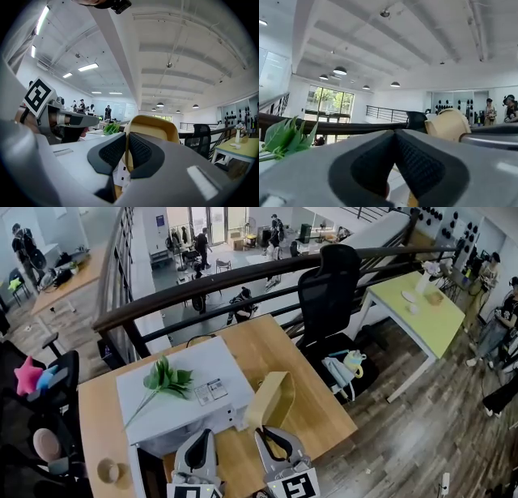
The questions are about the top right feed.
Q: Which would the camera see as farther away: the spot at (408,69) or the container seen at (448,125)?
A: The spot at (408,69).
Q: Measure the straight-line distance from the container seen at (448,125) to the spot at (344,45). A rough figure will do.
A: Approximately 5.0 metres.
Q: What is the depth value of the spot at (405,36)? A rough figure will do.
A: Approximately 3.6 metres.
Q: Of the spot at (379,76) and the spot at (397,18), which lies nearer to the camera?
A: The spot at (397,18).
